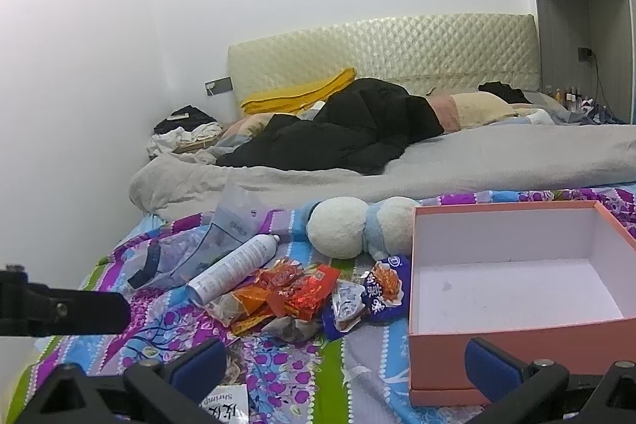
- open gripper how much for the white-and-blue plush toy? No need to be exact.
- Maybe 10 centimeters.
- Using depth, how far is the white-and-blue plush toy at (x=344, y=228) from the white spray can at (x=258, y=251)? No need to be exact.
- I get 18 centimeters.
